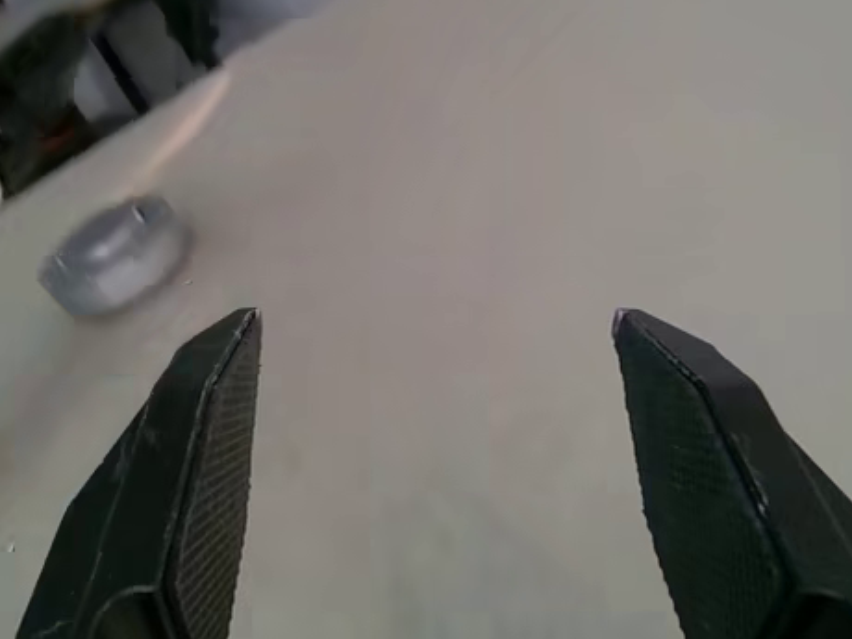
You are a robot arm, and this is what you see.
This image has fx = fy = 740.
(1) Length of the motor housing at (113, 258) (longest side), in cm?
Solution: Looks like 9.2 cm.
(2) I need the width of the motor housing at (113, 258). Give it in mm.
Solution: Approximately 62 mm.
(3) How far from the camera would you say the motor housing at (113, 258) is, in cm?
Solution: It's about 45.6 cm away.
